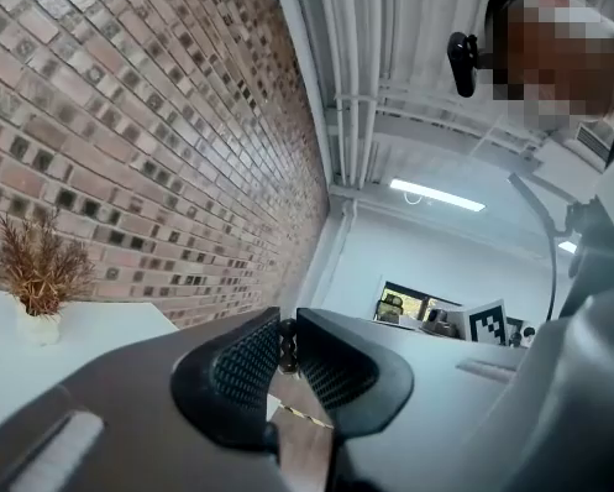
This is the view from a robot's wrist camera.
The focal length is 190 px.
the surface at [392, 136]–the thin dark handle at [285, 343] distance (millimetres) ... 2147
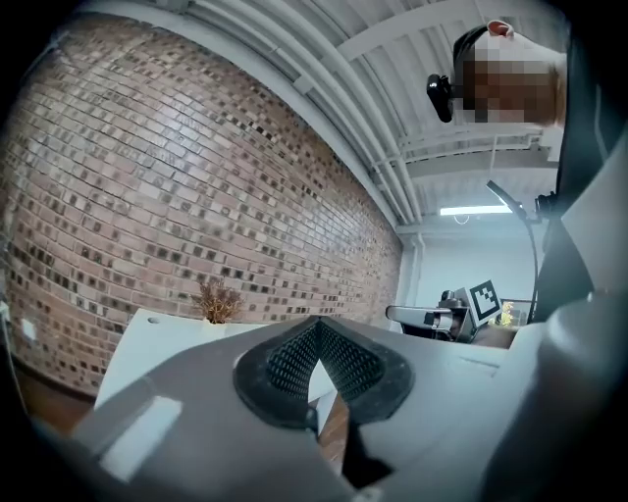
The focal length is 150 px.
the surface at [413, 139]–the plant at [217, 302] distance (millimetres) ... 2307
